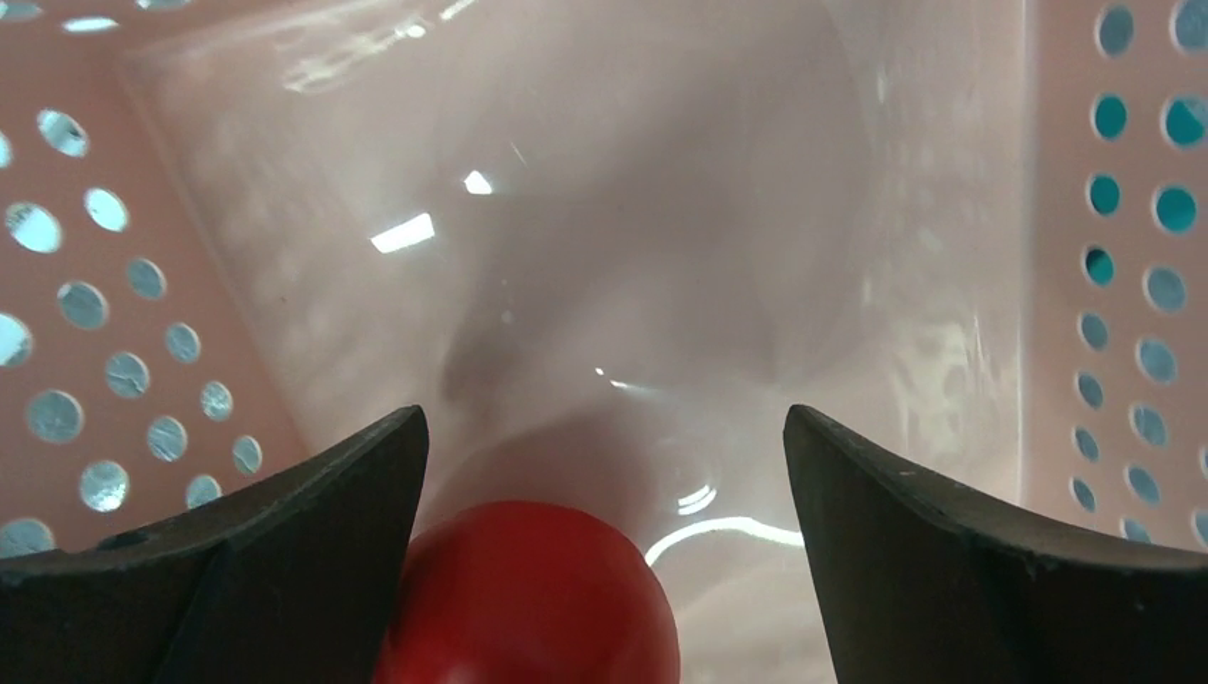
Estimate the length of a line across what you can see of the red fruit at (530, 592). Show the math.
Real size ≈ 5.7 cm
Opposite edges: (401, 592), (663, 592)
Apparent size = 663 - 401 = 262 px
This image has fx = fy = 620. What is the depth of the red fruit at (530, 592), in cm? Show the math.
Depth = focal length × real size / apparent size = 620 × 5.7 / 262 = 13.5 cm
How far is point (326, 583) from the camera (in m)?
0.10
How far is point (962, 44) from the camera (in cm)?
12.6
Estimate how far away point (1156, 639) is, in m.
0.05
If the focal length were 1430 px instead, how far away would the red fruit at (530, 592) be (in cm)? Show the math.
Depth = focal length × real size / apparent size = 1430 × 5.7 / 262 = 31.1 cm
